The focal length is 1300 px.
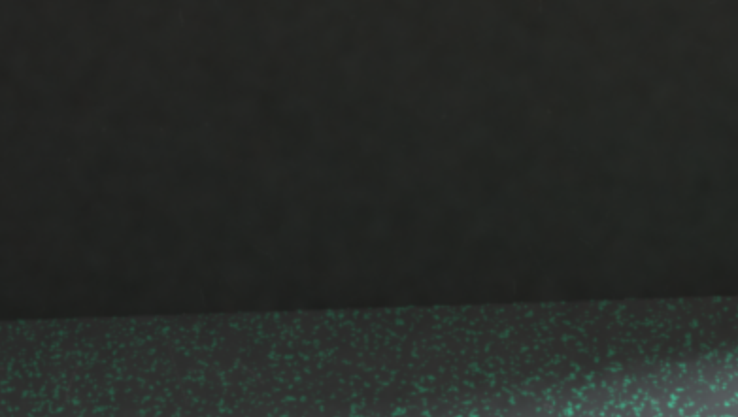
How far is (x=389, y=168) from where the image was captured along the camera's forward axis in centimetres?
40.5

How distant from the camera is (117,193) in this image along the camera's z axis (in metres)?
0.402

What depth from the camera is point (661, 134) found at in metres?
0.406

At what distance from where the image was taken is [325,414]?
0.392 meters

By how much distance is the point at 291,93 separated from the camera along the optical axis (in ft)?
1.270

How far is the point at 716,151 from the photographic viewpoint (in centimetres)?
41.1

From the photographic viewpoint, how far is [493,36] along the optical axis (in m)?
0.382

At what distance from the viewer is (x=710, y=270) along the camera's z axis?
0.437 metres
